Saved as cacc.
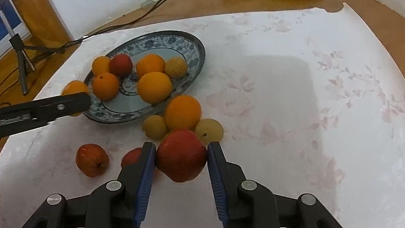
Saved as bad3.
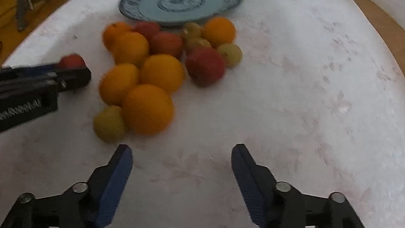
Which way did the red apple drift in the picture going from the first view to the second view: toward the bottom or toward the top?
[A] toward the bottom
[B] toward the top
B
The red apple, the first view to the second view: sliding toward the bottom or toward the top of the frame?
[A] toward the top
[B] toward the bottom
A
